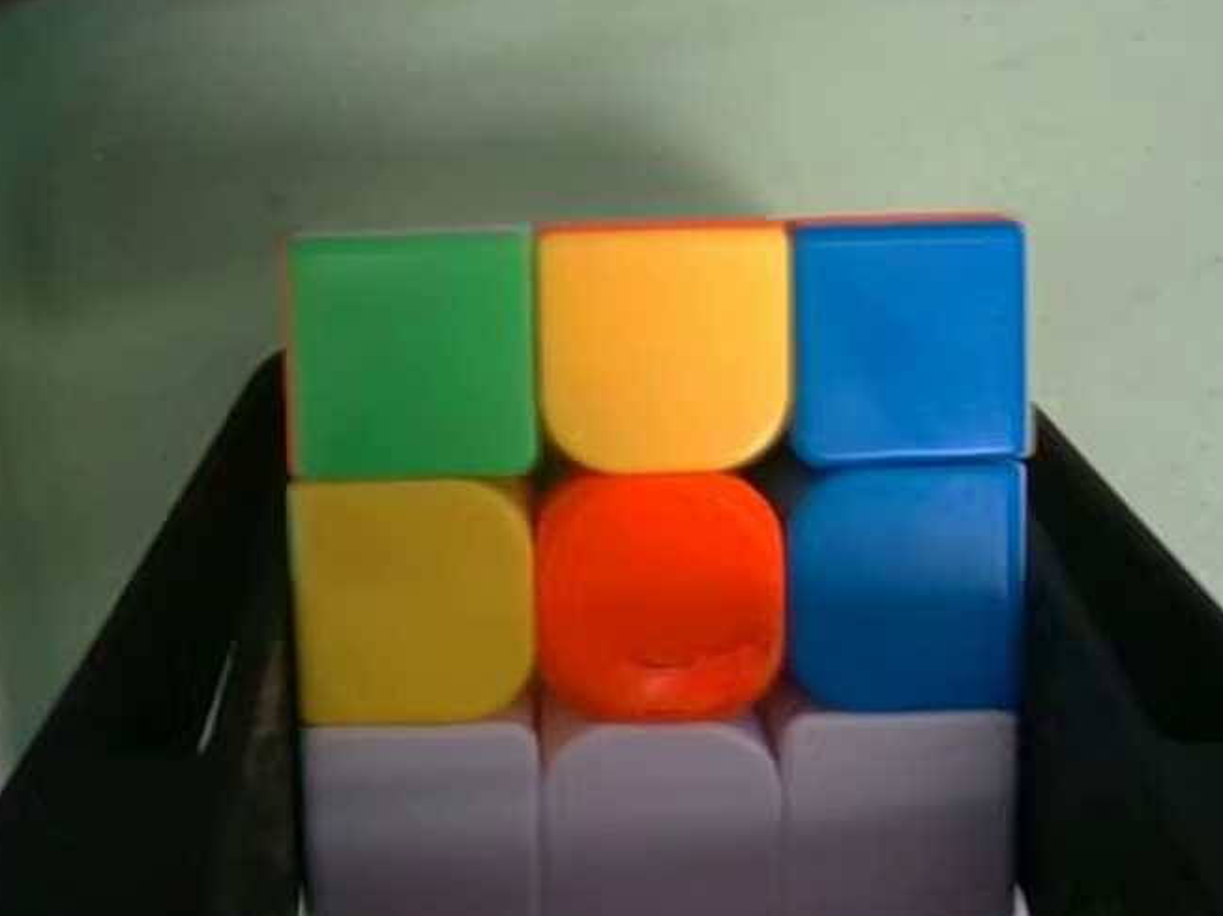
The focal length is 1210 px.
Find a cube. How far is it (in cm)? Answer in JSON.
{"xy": [658, 566], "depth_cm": 8.8}
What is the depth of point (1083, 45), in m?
0.15
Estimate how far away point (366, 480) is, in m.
0.09
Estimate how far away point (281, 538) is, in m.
0.09
